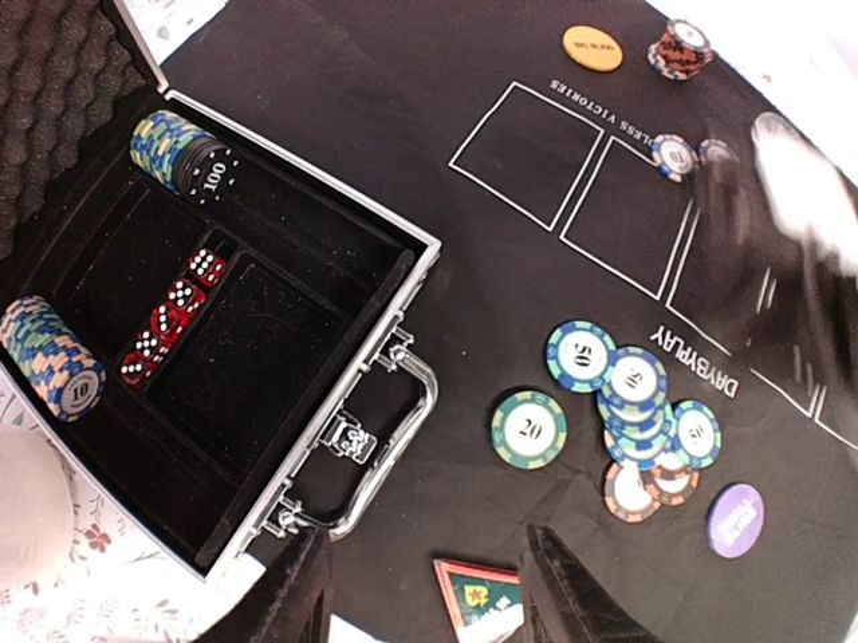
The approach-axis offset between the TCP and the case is 3.5 in.
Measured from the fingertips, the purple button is 9.4 in away.
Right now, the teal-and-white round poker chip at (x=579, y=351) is 6.6 in from the gripper tips.
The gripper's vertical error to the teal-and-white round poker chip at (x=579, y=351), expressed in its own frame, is 1.3 in down.
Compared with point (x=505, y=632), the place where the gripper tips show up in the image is higher.
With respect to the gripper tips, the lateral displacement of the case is 4.3 in to the left.
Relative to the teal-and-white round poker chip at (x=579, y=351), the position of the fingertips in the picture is lower.
